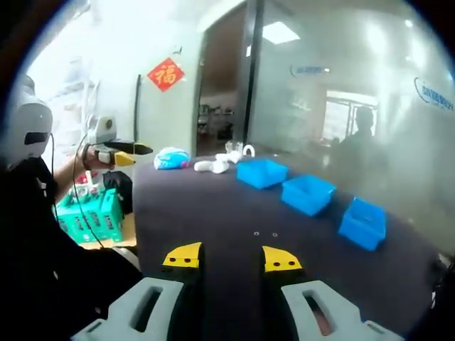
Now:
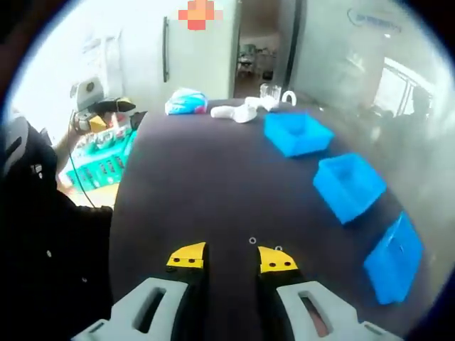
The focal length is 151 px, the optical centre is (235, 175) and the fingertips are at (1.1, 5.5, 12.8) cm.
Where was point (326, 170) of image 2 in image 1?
[289, 186]
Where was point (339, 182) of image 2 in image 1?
[301, 192]
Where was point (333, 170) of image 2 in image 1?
[294, 185]
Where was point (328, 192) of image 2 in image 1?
[294, 199]
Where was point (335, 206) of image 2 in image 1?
[302, 206]
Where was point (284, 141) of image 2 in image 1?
[255, 178]
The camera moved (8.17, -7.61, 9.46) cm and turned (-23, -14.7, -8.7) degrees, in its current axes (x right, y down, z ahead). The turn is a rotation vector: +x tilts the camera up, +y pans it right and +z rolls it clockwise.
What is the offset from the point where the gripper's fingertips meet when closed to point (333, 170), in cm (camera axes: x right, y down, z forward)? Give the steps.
In image 1: (294, 185)
Lens distortion: too large to triangulate
Depth by eye ≈ 26.7 cm
Right of the camera ≈ 20.2 cm
Down from the camera ≈ -1.1 cm
Offset = (right, down, depth) − fingertips = (20.2, -1.1, 26.7) − (1.1, 5.5, 12.8) = (19.1, -6.6, 13.9) cm
Between the fingers? no
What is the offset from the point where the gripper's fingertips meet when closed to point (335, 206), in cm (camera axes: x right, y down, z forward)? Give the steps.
In image 1: (302, 206)
Lens distortion: noticeable, but triangulation still works here
With the camera's turn undone = (302, 206) rotated by (23, 14.7, 8.7) degrees = (352, 159)
Shift in y = 159 − 206 = -47 px
Pixels from centre = 159 − 175 = -16 px
Depth = (focal length × move down − pixels from centre × move ahead) / shift = (151 × (-7.61) − (-16) × 9.46) / (-47) = (-1149.11 − (-151.36)) / (-47) = -997.75 / (-47) = 21.2 cm
Right of the camera ≈ 16.8 cm
Down from the camera ≈ 5.3 cm
Offset = (right, down, depth) − fingertips = (16.8, 5.3, 21.2) − (1.1, 5.5, 12.8) = (15.7, -0.2, 8.4) cm
Between the fingers? no
